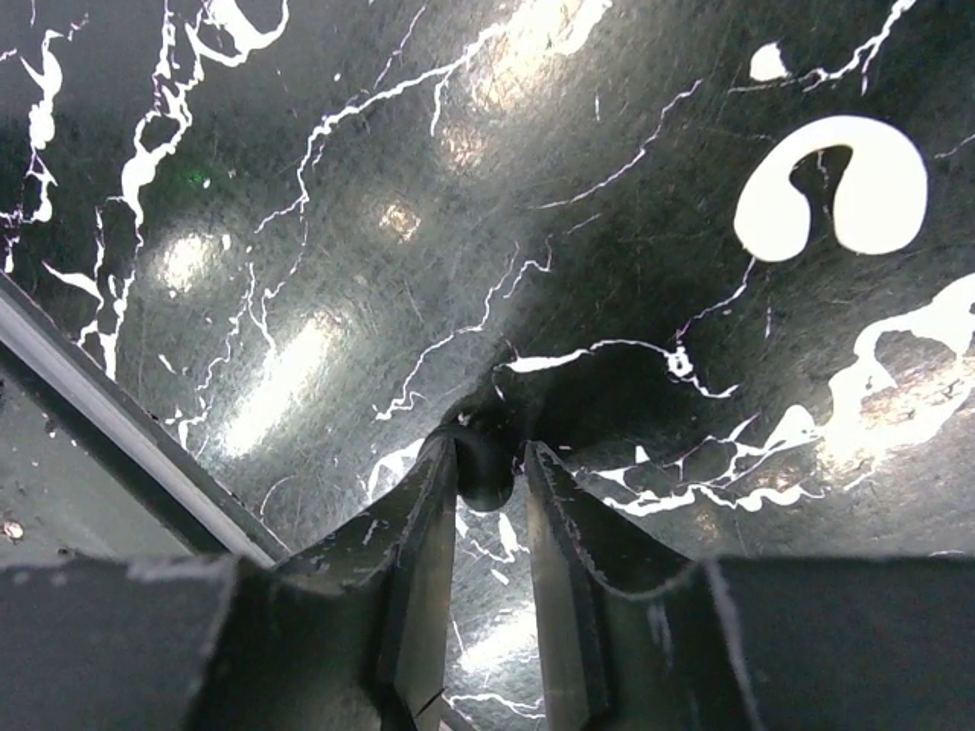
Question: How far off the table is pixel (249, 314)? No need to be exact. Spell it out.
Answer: Zero centimetres

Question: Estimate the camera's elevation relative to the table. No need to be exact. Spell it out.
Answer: Twelve centimetres

